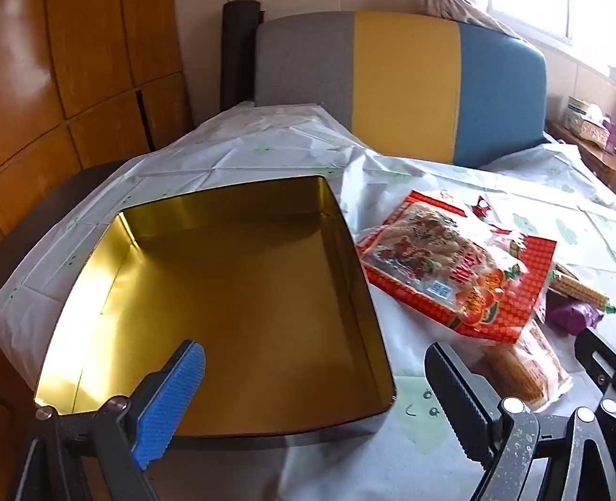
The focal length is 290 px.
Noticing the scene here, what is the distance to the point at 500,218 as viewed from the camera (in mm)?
357

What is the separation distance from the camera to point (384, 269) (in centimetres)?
27.4

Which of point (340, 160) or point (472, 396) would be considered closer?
point (472, 396)

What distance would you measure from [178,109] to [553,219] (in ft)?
4.943

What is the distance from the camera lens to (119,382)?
20.1 cm

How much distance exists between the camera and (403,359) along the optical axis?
20.8cm

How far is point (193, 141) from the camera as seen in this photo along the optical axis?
26.57 inches

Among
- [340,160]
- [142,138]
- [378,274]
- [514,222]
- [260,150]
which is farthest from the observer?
[142,138]

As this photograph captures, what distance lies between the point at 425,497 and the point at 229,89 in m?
1.296

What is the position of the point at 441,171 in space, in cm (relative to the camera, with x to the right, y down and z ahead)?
(23.0, -13.8, 45.4)

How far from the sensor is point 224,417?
0.184 m

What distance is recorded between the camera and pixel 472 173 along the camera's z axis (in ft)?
1.498

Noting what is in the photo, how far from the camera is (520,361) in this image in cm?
17.1

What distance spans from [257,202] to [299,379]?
0.218m

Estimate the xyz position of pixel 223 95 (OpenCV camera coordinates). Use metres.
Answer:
(-0.358, -0.654, 1.072)

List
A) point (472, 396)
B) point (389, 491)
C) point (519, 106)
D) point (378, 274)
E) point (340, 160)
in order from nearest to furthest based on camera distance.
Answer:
1. point (472, 396)
2. point (389, 491)
3. point (378, 274)
4. point (340, 160)
5. point (519, 106)

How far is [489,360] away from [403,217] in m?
0.178

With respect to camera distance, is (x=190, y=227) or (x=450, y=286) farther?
(x=190, y=227)

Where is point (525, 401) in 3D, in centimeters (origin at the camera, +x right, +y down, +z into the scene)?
(16.7, 11.5, 15.4)

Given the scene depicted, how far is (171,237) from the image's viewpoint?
353 millimetres

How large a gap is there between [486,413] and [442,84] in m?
1.033

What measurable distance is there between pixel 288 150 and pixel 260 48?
0.690m

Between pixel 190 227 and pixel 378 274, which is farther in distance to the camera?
pixel 190 227
